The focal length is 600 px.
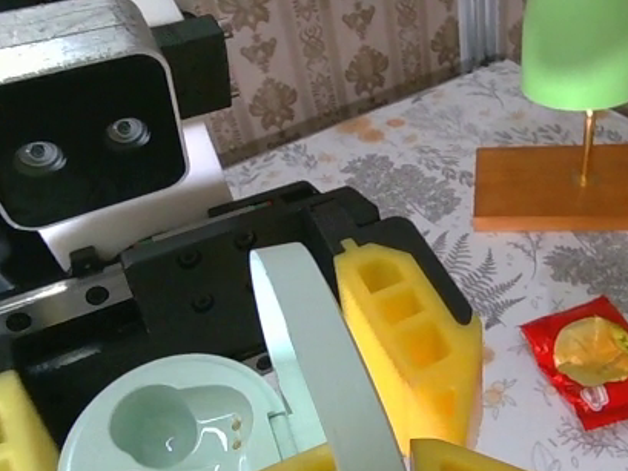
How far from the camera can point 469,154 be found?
0.66 m

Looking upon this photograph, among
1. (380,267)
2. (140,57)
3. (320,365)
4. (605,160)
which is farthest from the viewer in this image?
(605,160)

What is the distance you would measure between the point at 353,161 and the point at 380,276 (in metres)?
0.55

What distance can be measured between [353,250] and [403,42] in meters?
0.74

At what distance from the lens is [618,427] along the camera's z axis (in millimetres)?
381

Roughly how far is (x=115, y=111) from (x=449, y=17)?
813mm

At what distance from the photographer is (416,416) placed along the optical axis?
0.13 meters

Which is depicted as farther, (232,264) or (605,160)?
(605,160)

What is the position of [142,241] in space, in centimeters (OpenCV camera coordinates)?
(-4.7, 0.2, 17.2)

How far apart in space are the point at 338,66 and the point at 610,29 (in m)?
0.51

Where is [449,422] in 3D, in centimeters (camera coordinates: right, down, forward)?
(2.9, 4.0, 12.4)

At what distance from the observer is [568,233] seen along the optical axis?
0.53 meters

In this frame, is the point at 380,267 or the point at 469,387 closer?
the point at 469,387

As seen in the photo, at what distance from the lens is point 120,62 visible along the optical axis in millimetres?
118

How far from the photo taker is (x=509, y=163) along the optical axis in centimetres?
60.4

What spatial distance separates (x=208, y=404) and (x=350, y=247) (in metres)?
0.06

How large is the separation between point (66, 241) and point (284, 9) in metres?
0.65

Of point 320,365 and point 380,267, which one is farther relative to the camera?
point 380,267

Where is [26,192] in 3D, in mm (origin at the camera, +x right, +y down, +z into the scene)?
(-58, -9, 127)

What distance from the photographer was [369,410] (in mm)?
74

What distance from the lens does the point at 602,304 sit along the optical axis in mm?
448

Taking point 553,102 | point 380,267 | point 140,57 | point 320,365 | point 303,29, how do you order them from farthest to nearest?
point 303,29, point 553,102, point 380,267, point 140,57, point 320,365

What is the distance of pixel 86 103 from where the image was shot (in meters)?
0.12
